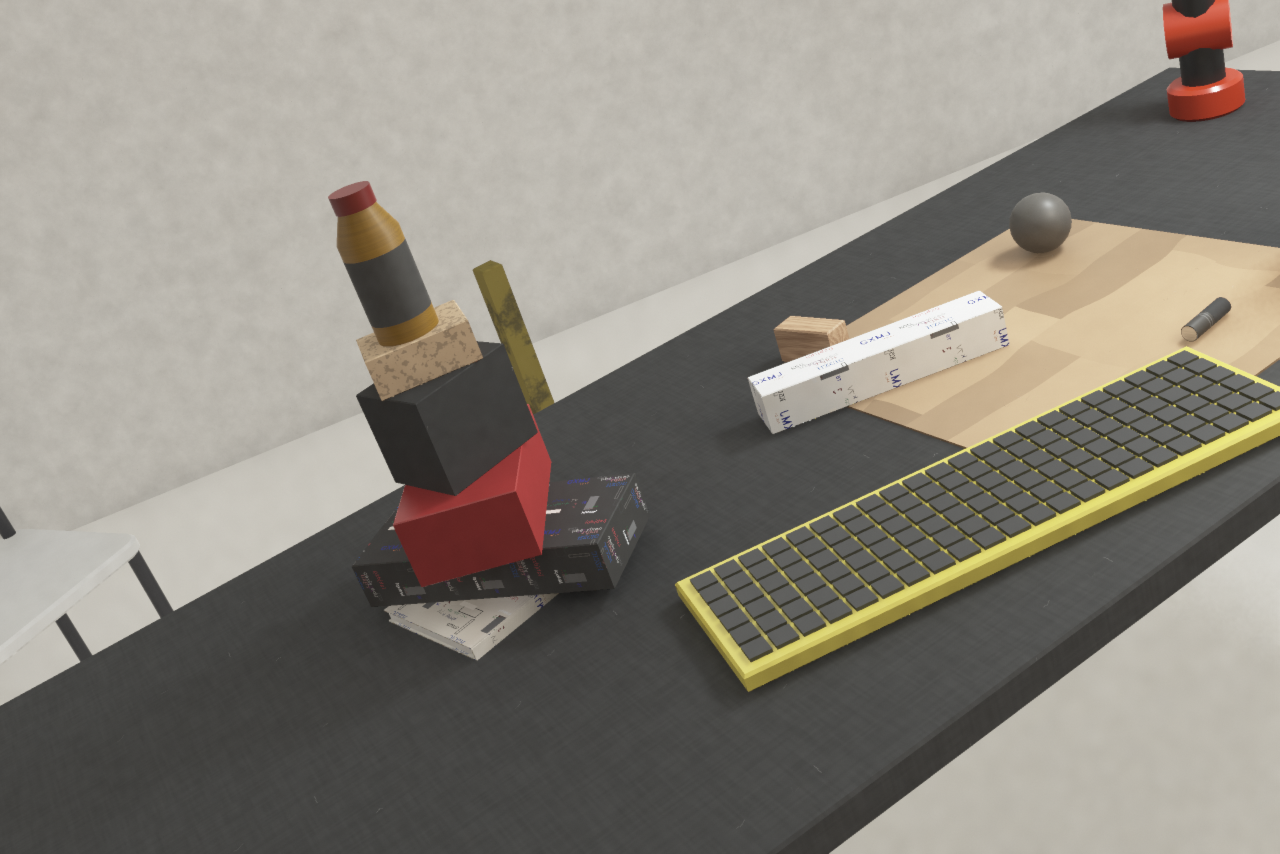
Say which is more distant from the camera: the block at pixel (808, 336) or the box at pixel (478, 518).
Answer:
The block
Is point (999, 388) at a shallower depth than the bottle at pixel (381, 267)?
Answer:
No
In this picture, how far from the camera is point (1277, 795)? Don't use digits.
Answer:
One hundred seventy-six centimetres
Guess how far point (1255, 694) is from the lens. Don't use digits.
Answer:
One hundred ninety-three centimetres
